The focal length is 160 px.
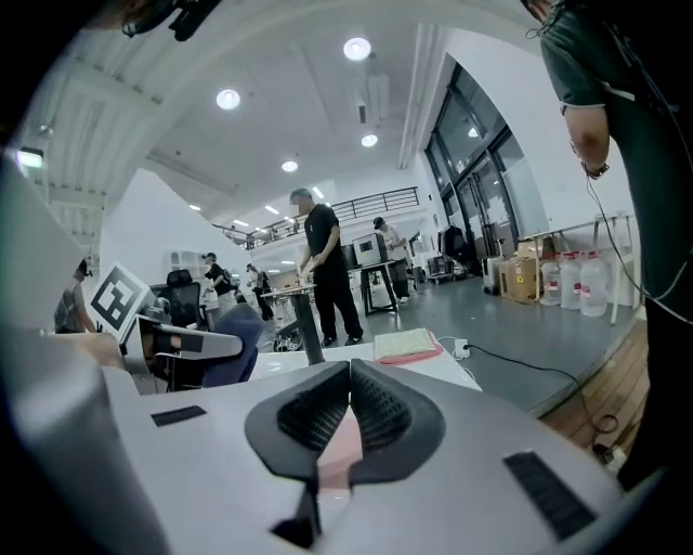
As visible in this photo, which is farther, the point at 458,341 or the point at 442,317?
the point at 442,317

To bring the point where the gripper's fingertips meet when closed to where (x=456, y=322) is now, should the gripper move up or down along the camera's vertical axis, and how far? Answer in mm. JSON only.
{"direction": "down", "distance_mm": 384}

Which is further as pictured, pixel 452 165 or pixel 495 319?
pixel 452 165

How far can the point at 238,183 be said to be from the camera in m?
5.486

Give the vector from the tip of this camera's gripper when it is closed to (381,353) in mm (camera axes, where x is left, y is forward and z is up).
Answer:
(-76, 232, -107)

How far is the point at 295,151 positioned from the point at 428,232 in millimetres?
5865

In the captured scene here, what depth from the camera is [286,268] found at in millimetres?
6864

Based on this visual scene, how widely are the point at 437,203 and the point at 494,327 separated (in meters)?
4.917

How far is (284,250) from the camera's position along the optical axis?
666.4 cm

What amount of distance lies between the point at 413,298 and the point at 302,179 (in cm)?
609.1

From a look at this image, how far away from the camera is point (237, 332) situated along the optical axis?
189 millimetres

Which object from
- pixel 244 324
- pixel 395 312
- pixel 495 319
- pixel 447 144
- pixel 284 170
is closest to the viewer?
pixel 244 324

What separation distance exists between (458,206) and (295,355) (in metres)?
5.156

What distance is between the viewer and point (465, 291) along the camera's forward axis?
8.759 ft

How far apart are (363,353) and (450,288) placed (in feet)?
11.362

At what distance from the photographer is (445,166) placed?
12.626 feet

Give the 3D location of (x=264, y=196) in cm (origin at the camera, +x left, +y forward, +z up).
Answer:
(368.3, 617.5, 362.6)

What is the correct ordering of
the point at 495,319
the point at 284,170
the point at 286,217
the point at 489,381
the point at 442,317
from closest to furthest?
the point at 489,381 < the point at 495,319 < the point at 442,317 < the point at 284,170 < the point at 286,217

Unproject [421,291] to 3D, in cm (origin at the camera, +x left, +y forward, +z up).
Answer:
(-168.4, 368.9, -24.1)

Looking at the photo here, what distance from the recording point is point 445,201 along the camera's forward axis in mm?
4595

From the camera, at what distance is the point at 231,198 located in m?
5.862

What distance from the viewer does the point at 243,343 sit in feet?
0.613

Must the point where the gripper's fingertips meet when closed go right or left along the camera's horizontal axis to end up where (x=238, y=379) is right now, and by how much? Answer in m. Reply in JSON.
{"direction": "left", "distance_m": 0.140}

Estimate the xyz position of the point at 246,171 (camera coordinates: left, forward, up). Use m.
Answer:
(4.062, 5.110, 4.267)

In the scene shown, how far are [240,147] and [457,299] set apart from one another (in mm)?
7412

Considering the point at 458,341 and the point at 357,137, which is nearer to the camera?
the point at 458,341

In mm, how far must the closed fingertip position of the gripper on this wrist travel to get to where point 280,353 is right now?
460
